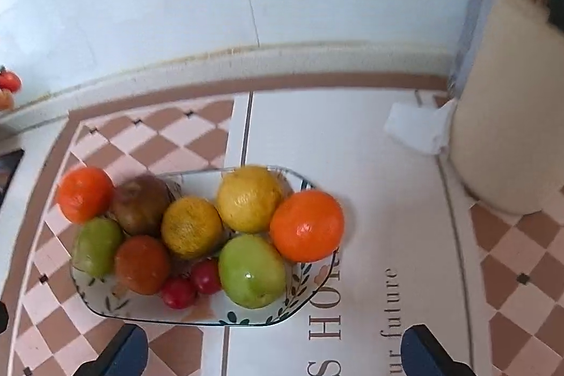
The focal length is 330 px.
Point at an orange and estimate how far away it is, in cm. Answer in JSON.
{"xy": [306, 228], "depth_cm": 25.2}
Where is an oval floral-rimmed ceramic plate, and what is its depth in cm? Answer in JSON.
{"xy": [107, 298], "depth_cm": 30.6}
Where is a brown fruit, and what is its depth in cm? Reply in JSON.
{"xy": [139, 203], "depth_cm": 29.1}
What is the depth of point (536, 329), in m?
0.246
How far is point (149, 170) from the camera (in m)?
0.391
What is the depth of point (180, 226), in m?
0.278
